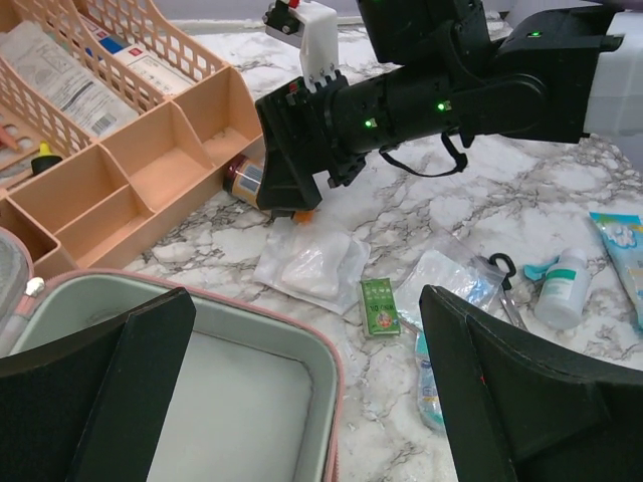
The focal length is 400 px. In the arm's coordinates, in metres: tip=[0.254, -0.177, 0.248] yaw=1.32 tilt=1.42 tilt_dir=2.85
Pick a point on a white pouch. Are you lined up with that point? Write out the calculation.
White pouch: at (313, 261)
Where the gripper would land if lowered straight down: (258, 402)
Error right in the image ≈ 0.043 m
Error up in the image ≈ 0.130 m
Image right, in the arm's axes = (cos(yaw), sin(yaw)) = (cos(1.32), sin(1.32)) = (0.248, 0.969)
Image up, in the arm's axes = (-sin(yaw), cos(yaw)) = (-0.969, 0.248)
Move = error right × image right + error up × image up = 0.043 × (0.248, 0.969) + 0.130 × (-0.969, 0.248) = (-0.115, 0.074) m
Goal = tip + move = (0.254, -0.177) + (-0.115, 0.074) = (0.139, -0.103) m
Distance to move = √((-0.115)² + 0.074²) = 0.137 m
Lined up (within 0.02 m)? 0.137 ≥ 0.02, so no
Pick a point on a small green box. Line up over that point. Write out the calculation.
Small green box: at (380, 318)
Where the gripper would land if lowered straight down: (258, 402)
Error right in the image ≈ 0.111 m
Error up in the image ≈ 0.076 m
Image right, in the arm's axes = (cos(yaw), sin(yaw)) = (cos(1.32), sin(1.32)) = (0.248, 0.969)
Image up, in the arm's axes = (-sin(yaw), cos(yaw)) = (-0.969, 0.248)
Move = error right × image right + error up × image up = 0.111 × (0.248, 0.969) + 0.076 × (-0.969, 0.248) = (-0.046, 0.126) m
Goal = tip + move = (0.254, -0.177) + (-0.046, 0.126) = (0.208, -0.051) m
Distance to move = √((-0.046)² + 0.126²) = 0.134 m
Already lined up (within 0.02 m)? 0.134 ≥ 0.02, so no
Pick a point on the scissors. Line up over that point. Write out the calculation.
Scissors: at (507, 300)
Where the gripper would land if lowered straight down: (258, 402)
Error right in the image ≈ 0.278 m
Error up in the image ≈ 0.117 m
Image right, in the arm's axes = (cos(yaw), sin(yaw)) = (cos(1.32), sin(1.32)) = (0.248, 0.969)
Image up, in the arm's axes = (-sin(yaw), cos(yaw)) = (-0.969, 0.248)
Move = error right × image right + error up × image up = 0.278 × (0.248, 0.969) + 0.117 × (-0.969, 0.248) = (-0.044, 0.298) m
Goal = tip + move = (0.254, -0.177) + (-0.044, 0.298) = (0.210, 0.121) m
Distance to move = √((-0.044)² + 0.298²) = 0.301 m
Already lined up (within 0.02 m)? 0.301 ≥ 0.02, so no
